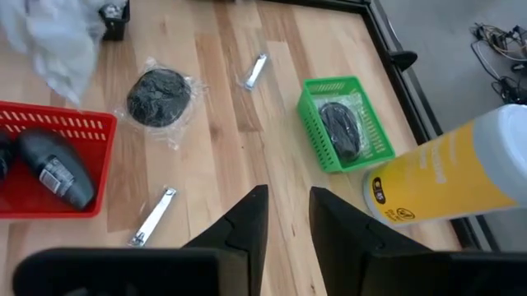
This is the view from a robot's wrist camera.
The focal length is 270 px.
[request] what correction lines the end effector up with the red tray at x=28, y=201? horizontal and vertical
(in inches) Reply in plain English.
[reply] The in-plane displacement between the gripper axis and the red tray amounts to 10.3 inches left and 3.8 inches down.
[request] Straight-line distance, gripper fingertips to the dark bottle at x=50, y=156? (in inches) Reply in plain English.
[reply] From the end effector fingertips to the dark bottle at x=50, y=156 it is 10.8 inches.
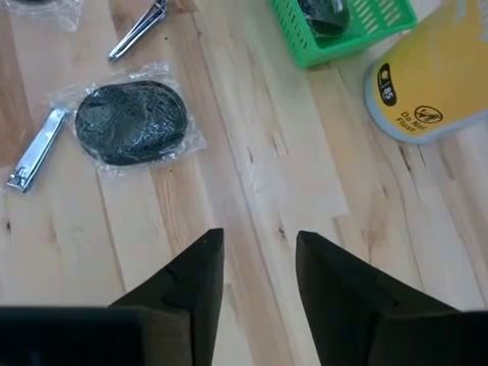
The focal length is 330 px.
[request] what correction lines the end effector up with the green tray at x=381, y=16? horizontal and vertical
(in inches) Reply in plain English.
[reply] The in-plane displacement between the gripper axis and the green tray amounts to 5.6 inches right and 3.9 inches up.
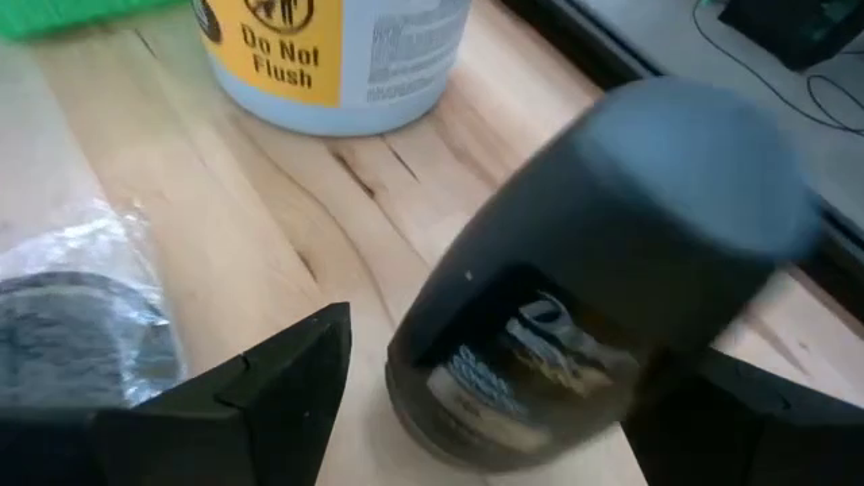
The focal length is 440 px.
[request] what correction lines the end effector up with the label at x=272, y=38? horizontal and vertical
(in inches) Reply in plain English.
[reply] The in-plane displacement between the gripper axis and the label at x=272, y=38 amounts to 2.4 inches left and 2.7 inches up.
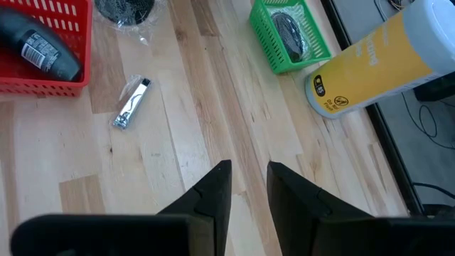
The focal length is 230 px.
[request] what correction lines the end effector up with the dark bottle? horizontal and vertical
(in inches) Reply in plain English.
[reply] The in-plane displacement between the gripper axis and the dark bottle amounts to 8.5 inches left and 2.4 inches up.
